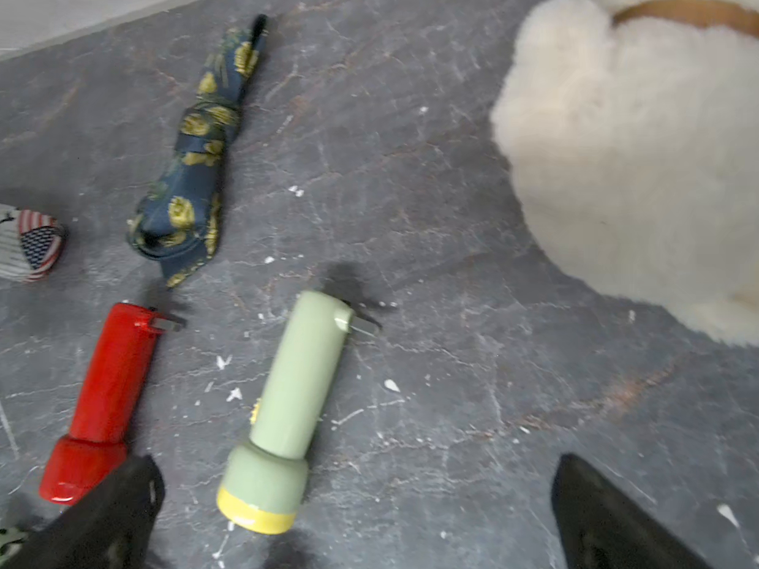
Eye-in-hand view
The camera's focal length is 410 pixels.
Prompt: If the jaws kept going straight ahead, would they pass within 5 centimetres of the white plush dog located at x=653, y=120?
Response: no

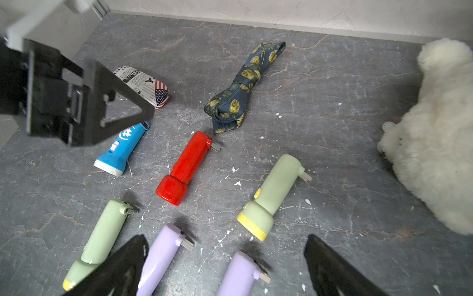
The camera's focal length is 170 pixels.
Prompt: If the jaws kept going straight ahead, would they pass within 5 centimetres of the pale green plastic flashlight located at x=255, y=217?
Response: no

